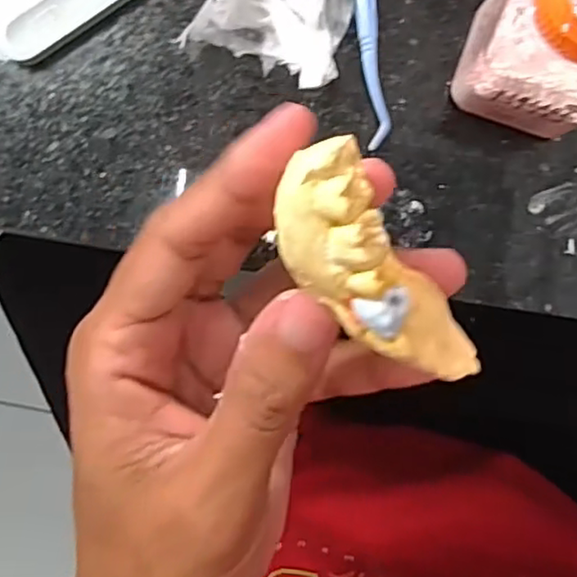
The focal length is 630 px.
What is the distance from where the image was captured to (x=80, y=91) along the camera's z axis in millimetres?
214

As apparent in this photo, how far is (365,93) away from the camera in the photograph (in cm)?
21.2

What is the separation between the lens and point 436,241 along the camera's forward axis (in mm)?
218

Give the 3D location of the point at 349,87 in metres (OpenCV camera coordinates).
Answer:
(0.021, -0.073, 0.214)

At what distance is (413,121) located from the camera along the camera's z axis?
0.21m

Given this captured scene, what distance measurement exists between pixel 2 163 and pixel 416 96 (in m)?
0.15

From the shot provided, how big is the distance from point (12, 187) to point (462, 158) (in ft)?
0.52

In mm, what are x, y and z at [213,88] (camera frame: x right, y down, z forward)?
(-27, -73, 214)

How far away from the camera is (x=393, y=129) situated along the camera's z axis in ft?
0.70

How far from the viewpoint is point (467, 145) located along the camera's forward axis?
21.5cm

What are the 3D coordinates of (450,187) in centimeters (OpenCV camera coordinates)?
(5.5, -3.7, 21.6)

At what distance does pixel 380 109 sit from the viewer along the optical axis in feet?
0.69

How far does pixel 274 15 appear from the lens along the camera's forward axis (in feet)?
0.69

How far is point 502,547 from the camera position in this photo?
1.252 ft

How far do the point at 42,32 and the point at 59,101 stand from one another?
0.084 feet

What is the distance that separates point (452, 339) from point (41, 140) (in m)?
0.15
